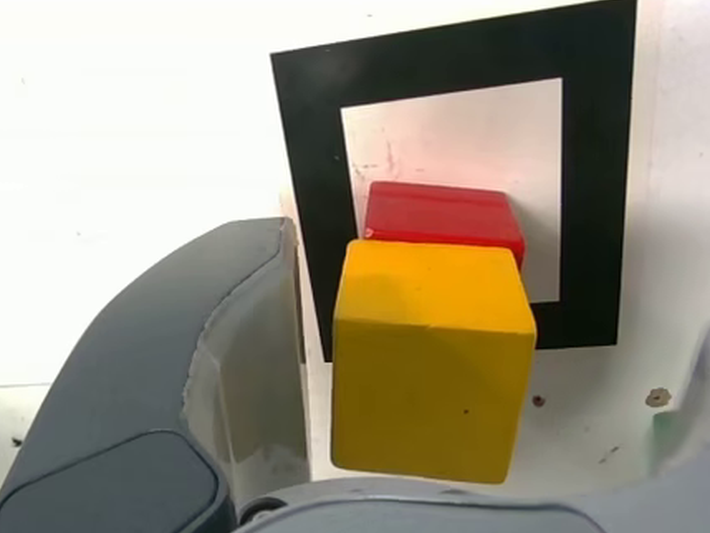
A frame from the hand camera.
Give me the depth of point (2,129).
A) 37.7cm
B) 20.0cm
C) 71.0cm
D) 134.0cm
B) 20.0cm

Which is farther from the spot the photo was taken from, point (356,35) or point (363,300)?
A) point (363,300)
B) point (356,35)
B) point (356,35)

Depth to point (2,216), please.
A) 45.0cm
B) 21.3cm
B) 21.3cm

